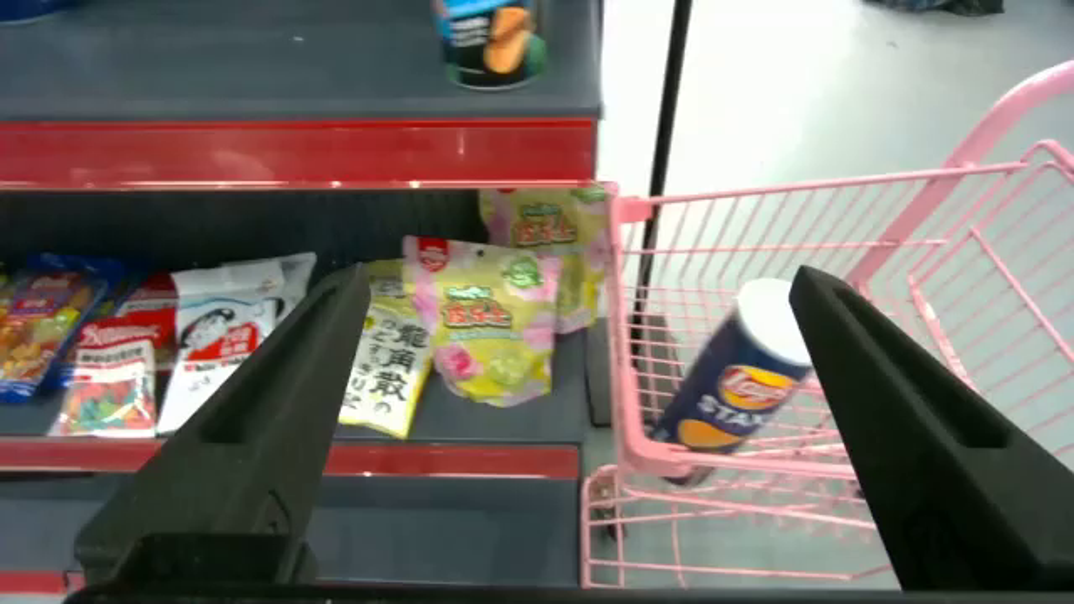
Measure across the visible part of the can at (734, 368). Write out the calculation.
True span ≈ 6.2 cm
Opposite edges: (704, 349), (783, 400)
Span in pixels = √((783 − 704)² + (400 − 349)²) = 94 px
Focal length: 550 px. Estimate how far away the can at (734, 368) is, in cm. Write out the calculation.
Depth = focal length × true span ÷ span in pixels = 550 × 6.2 ÷ 94 = 36.3 cm
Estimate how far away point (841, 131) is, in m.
2.10
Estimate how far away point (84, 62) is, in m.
0.39
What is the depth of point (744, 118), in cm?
215.6
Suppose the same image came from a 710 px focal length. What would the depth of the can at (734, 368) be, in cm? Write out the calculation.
Depth = focal length × true span ÷ span in pixels = 710 × 6.2 ÷ 94 = 46.8 cm
